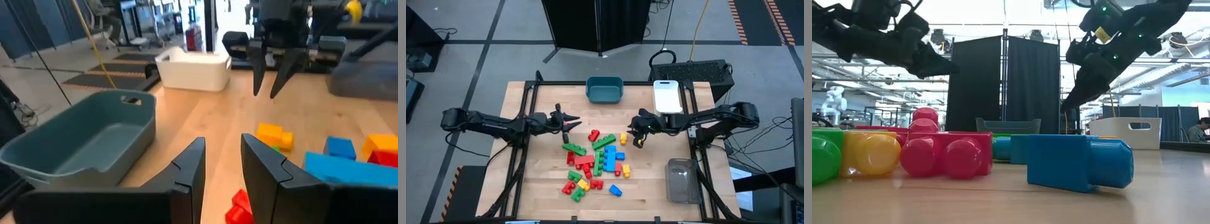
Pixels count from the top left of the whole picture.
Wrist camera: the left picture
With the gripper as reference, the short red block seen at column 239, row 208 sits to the right.
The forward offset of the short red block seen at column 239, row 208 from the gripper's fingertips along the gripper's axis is 76 mm.
